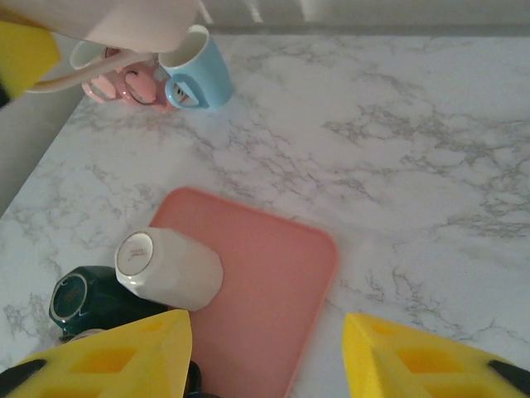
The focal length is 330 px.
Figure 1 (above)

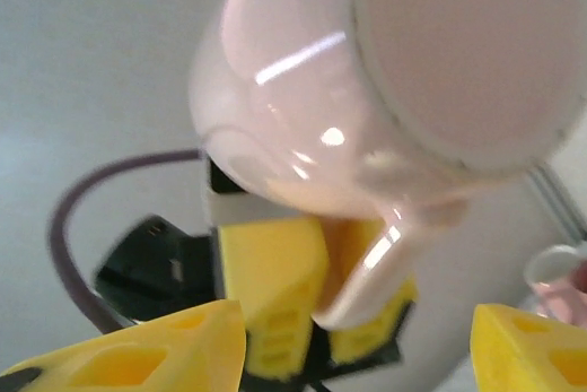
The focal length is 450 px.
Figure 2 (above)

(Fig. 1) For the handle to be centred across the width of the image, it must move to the right.
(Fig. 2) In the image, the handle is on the right.
